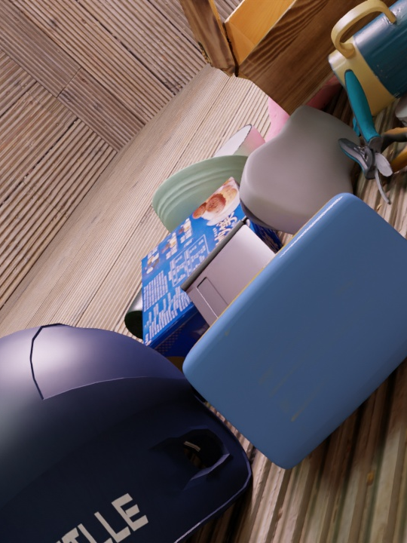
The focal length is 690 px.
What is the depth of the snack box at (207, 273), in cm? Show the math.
Opposite edges: (245, 219), (143, 342)
Physical size across the view ≈ 17.3 cm
Size in pixels = √((245 - 143)² + (342 - 219)²) = 160 px
Depth = focal length × physical size / size in pixels = 690 × 17.3 / 160 = 74.6 cm
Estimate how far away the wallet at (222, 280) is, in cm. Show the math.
Opposite edges: (260, 238), (195, 307)
Physical size across the view ≈ 8.3 cm
Size in pixels = √((260 - 195)² + (307 - 238)²) = 95 px
Depth = focal length × physical size / size in pixels = 690 × 8.3 / 95 = 60.3 cm
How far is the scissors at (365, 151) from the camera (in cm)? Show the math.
Opposite edges: (347, 69), (389, 204)
Physical size across the view ≈ 14.0 cm
Size in pixels = √((389 - 347)² + (204 - 69)²) = 141 px
Depth = focal length × physical size / size in pixels = 690 × 14.0 / 141 = 68.5 cm
